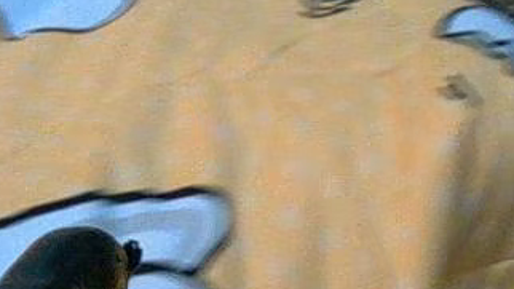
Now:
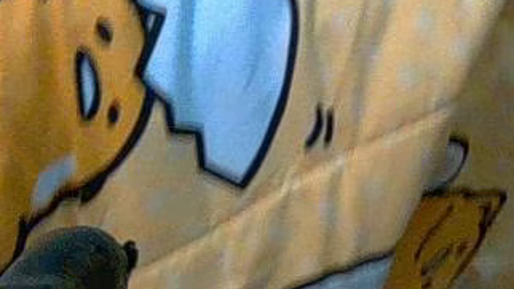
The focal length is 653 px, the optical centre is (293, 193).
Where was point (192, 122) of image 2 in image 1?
out of view
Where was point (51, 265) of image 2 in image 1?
on the gripper
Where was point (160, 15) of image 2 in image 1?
out of view
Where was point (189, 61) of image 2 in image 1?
out of view
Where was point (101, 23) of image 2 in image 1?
out of view
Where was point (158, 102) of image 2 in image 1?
out of view
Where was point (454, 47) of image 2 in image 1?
out of view
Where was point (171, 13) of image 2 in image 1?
out of view
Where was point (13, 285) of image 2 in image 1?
on the gripper
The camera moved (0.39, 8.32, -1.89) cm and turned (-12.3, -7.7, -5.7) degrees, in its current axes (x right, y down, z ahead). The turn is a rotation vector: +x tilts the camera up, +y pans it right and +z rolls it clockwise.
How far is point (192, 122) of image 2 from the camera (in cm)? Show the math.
Same point in image 1: out of view, so can't triangulate
Estimated depth ≈ 30.7 cm
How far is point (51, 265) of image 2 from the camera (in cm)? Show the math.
Same point in image 1: it moves with the camera, so can't triangulate
Estimated depth ≈ 8.4 cm
